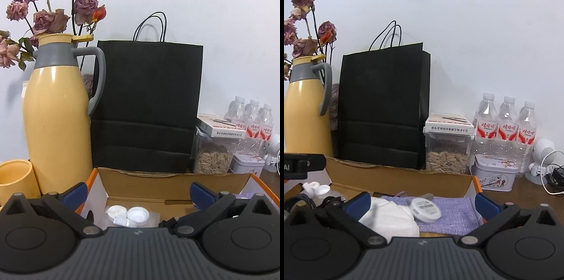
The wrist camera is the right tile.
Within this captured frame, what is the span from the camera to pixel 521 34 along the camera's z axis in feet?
1.128

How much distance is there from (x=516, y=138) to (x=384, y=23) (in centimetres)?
54.3

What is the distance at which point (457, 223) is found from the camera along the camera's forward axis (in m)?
0.164

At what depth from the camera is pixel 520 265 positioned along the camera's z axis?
3.3 cm

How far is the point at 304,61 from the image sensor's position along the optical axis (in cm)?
27.0

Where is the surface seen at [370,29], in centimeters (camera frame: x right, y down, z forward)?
(-18.3, -38.9, 43.5)

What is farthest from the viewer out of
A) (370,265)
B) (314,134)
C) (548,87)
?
(548,87)

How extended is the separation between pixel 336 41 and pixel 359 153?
1.485 ft

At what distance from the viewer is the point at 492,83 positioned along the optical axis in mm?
411

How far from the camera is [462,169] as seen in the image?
0.357m

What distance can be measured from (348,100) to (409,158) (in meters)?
0.236

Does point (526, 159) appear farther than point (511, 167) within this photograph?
Yes

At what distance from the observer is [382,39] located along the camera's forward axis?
1.437 ft

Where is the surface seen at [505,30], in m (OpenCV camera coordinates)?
(0.245, -0.342, 0.353)

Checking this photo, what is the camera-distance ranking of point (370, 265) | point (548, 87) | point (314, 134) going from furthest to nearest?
point (548, 87), point (314, 134), point (370, 265)

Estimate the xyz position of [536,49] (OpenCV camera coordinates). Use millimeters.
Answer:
(346, -291, 344)

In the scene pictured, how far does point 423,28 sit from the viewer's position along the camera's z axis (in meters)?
0.407

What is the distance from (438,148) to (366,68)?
28.0cm

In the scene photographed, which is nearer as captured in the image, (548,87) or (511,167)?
(511,167)

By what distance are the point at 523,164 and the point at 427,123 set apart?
31.1 cm

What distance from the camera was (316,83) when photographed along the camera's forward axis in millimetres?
309

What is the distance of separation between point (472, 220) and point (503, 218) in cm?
12.1
